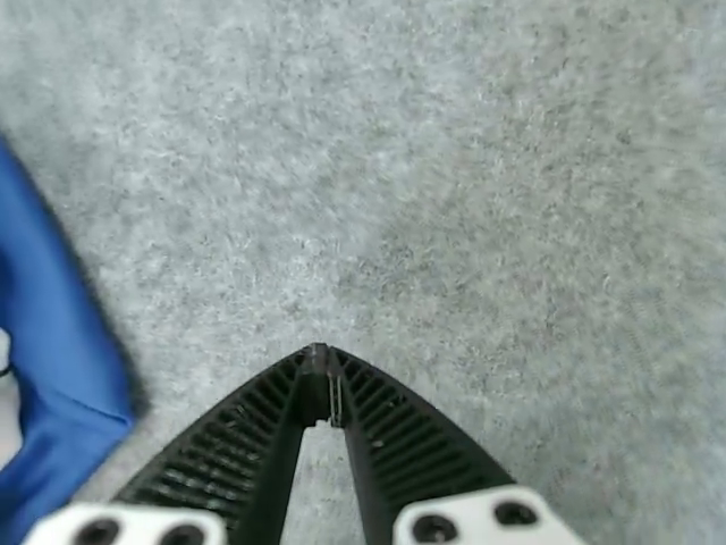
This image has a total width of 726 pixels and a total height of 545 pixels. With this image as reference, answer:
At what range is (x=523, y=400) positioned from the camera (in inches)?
6.20

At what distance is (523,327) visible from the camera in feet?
0.508

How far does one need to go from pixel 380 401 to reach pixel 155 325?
7.9 cm

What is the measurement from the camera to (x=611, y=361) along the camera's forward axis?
157 millimetres

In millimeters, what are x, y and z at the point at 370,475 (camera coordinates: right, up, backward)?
(3, -34, -86)

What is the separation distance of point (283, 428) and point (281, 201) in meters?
0.071

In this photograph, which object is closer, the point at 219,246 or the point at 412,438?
the point at 412,438

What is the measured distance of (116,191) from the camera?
0.146 meters

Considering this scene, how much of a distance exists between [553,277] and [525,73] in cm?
5.9

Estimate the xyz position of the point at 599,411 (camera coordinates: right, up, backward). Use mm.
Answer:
(76, -44, -159)

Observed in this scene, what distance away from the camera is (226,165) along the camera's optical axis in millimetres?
147

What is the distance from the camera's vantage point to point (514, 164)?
150 mm

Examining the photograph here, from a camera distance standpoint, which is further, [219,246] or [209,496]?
[219,246]

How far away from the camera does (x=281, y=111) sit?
146 mm

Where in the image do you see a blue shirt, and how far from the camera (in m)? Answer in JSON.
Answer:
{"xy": [51, 375], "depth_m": 0.141}

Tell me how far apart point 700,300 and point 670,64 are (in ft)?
0.230

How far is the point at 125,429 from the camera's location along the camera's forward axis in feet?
0.475

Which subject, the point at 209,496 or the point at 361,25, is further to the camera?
the point at 361,25
